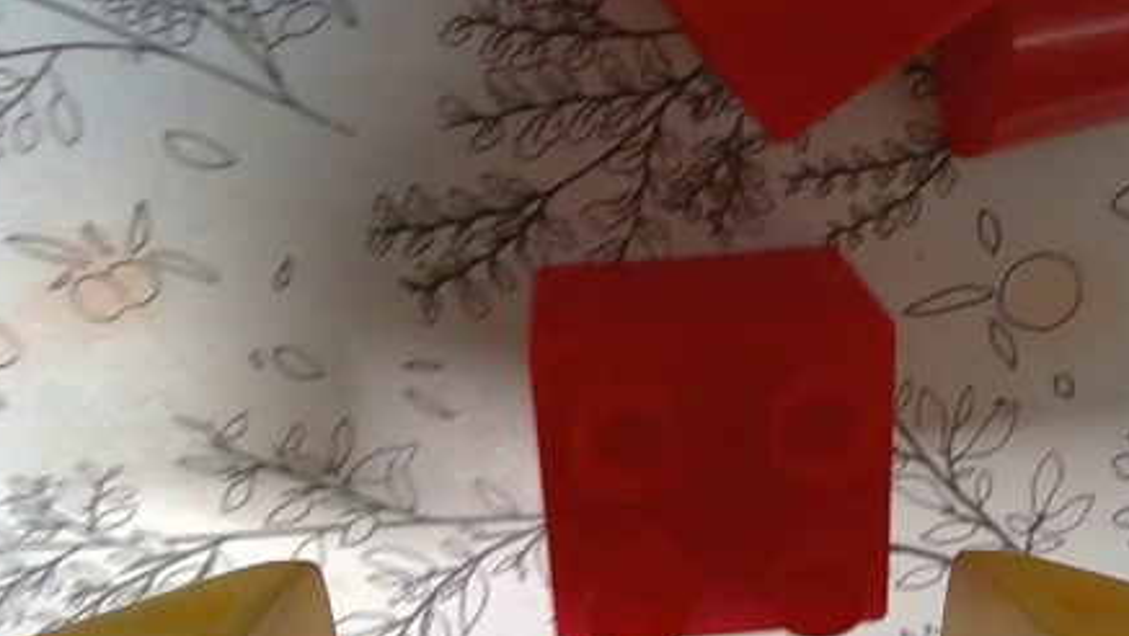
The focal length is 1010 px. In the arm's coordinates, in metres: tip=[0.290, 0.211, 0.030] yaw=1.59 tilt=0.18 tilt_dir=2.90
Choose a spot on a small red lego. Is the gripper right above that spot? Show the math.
Small red lego: at (709, 440)
Going straight down, the gripper lands at: (640, 603)
Gap right in the image ≈ 0.005 m
Gap up in the image ≈ 0.018 m
Image right, in the arm's axes = (cos(yaw), sin(yaw)) = (cos(1.59), sin(1.59)) = (-0.019, 1.000)
Image up, in the arm's axes = (-sin(yaw), cos(yaw)) = (-1.000, -0.019)
Move = gap right × image right + gap up × image up = 0.005 × (-0.019, 1.000) + 0.018 × (-1.000, -0.019) = (-0.018, 0.005) m
Target = tip + move = (0.290, 0.211) + (-0.018, 0.005) = (0.272, 0.216) m
Length of the move = √((-0.018)² + 0.005²) = 0.019 m
Lined up (within 0.02 m)? 0.019 < 0.02, so yes
